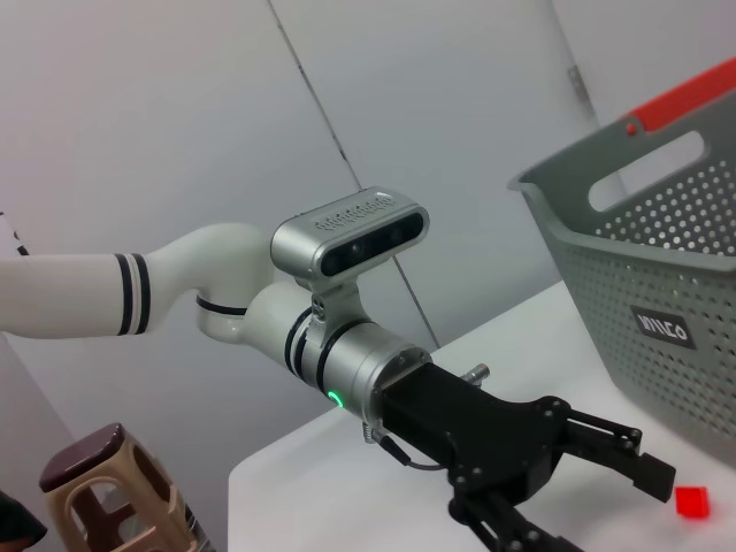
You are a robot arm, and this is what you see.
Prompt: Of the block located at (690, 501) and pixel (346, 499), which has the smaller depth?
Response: The block located at (690, 501).

